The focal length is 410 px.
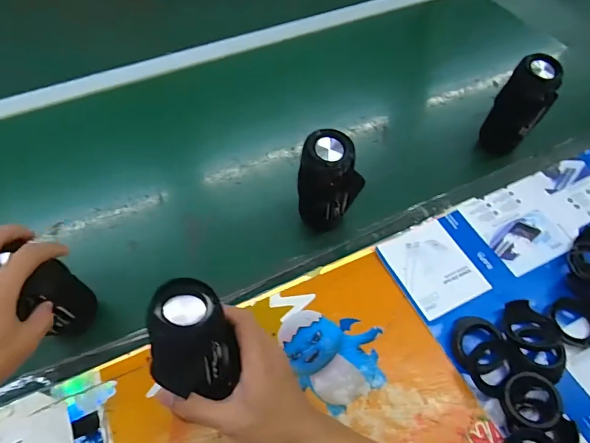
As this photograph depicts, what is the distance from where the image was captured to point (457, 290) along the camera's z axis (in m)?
0.51

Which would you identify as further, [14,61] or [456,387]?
[14,61]

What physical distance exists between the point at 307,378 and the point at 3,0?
1270mm

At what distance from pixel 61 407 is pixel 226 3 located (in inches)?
52.29

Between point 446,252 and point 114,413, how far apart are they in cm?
44.4

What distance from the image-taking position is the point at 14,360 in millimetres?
346

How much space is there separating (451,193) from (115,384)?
515 millimetres

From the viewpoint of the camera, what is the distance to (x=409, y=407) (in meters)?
0.44

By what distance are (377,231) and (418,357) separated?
177mm

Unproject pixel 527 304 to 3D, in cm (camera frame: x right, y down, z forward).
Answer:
(28.2, 10.1, 48.7)

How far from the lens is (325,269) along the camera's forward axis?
1.769ft

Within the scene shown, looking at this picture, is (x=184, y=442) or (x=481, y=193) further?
(x=481, y=193)

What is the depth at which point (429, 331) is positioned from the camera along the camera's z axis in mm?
487

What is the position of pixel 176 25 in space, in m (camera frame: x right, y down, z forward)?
(-0.381, -0.632, 1.360)

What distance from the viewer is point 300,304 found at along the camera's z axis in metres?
0.51

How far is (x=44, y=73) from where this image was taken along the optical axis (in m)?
1.24

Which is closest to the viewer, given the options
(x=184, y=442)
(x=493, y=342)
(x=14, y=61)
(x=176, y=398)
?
(x=176, y=398)

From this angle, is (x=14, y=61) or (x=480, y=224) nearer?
(x=480, y=224)

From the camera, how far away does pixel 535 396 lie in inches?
17.15

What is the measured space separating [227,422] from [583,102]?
3.030 ft

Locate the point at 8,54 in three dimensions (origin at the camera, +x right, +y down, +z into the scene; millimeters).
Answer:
(-792, -461, 1172)

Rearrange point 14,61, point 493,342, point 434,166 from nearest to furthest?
1. point 493,342
2. point 434,166
3. point 14,61

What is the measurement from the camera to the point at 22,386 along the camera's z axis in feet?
1.50
